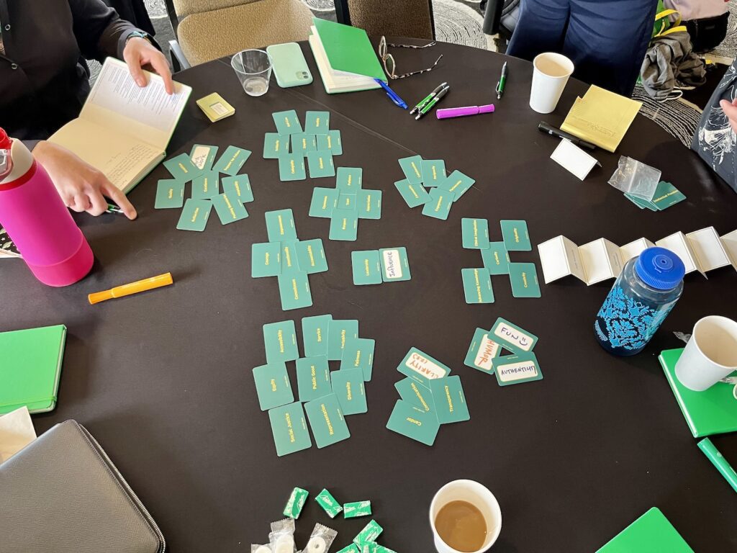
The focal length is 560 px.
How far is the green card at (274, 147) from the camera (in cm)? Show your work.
Edges: (263, 145), (289, 145)
Physical size ≈ 6.0 cm
Size in the image = 289 - 263 = 26 px
Distance = focal length · physical size / size in the image = 560 · 6.0 / 26 = 129.2 cm
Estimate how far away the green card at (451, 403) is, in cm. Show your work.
Edges: (444, 377), (455, 422)
Physical size ≈ 7.8 cm
Size in the image = √((455 - 444)² + (422 - 377)²) = 46 px
Distance = focal length · physical size / size in the image = 560 · 7.8 / 46 = 95.0 cm
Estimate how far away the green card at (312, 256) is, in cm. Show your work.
Edges: (307, 240), (314, 273)
Physical size ≈ 6.9 cm
Size in the image = √((314 - 307)² + (273 - 240)²) = 34 px
Distance = focal length · physical size / size in the image = 560 · 6.9 / 34 = 113.6 cm
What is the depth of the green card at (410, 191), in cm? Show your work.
Edges: (404, 178), (421, 205)
Physical size ≈ 7.0 cm
Size in the image = √((421 - 404)² + (205 - 178)²) = 32 px
Distance = focal length · physical size / size in the image = 560 · 7.0 / 32 = 122.5 cm
